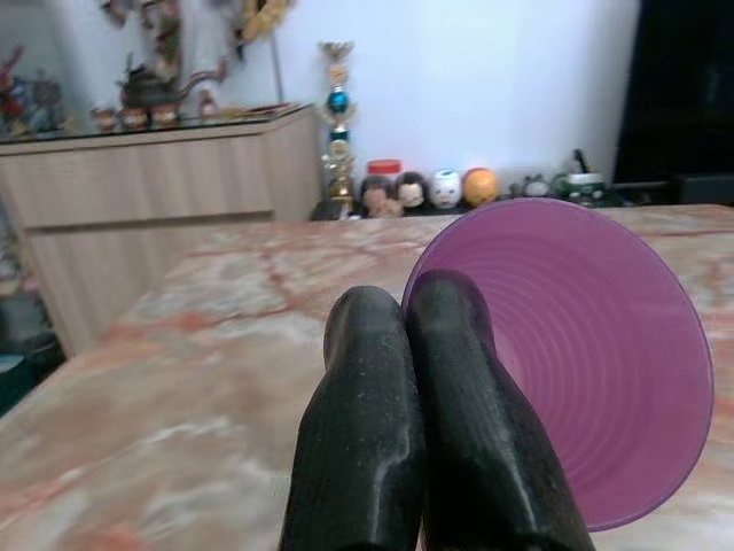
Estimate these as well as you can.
Range to the spot at pixel [687, 470], in cm? Digits only.
10

Range to the bowl near [585, 367], in cm? Digits only.
14

Range to the spot at pixel [220, 390], in cm? Digits only.
39

Range to the spot at pixel [103, 245], in cm? Digits only.
101

Range to the spot at pixel [86, 449], in cm? Digits only.
34

Range to the spot at pixel [687, 317], in cm? Digits only.
11

What is the Euclidean distance between the bowl near [585, 367] and the spot at pixel [687, 317], in cm? Digits only.
3

Depth of the spot at pixel [80, 420] from the viewer, in cm? Digits only.
37

